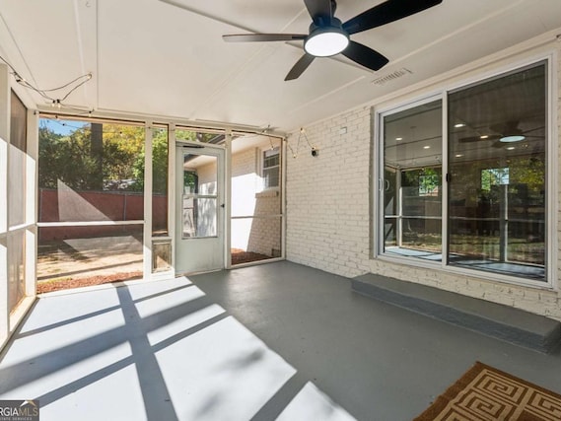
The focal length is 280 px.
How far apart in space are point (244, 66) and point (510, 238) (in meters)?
3.38

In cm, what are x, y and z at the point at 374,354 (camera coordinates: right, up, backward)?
(78, -119, -233)

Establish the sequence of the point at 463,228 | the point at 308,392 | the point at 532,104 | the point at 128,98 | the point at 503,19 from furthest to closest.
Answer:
the point at 128,98 → the point at 463,228 → the point at 532,104 → the point at 503,19 → the point at 308,392

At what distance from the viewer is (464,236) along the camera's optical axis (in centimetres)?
326

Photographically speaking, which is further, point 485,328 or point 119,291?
point 119,291

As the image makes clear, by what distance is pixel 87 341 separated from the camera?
104 inches

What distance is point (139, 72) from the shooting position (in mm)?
3224

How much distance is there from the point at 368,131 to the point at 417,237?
1.73m

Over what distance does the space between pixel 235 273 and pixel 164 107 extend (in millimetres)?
2911

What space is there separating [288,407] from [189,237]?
149 inches

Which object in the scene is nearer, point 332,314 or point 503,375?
point 503,375

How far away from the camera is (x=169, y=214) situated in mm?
4831

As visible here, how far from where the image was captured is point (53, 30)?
2462 mm

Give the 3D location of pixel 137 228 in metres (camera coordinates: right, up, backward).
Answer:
(-2.27, -0.28, -4.63)

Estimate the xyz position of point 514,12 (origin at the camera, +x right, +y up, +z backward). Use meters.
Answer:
(1.89, 1.60, -2.22)

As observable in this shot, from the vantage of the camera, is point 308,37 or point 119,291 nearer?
point 308,37

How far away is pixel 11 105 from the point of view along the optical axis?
126 inches

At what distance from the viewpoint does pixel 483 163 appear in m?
3.07

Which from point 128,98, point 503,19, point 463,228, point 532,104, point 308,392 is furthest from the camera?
point 128,98

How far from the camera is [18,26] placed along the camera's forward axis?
241 centimetres

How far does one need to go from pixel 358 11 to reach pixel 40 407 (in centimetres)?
353

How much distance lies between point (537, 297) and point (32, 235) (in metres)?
5.87

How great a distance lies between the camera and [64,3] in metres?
2.15
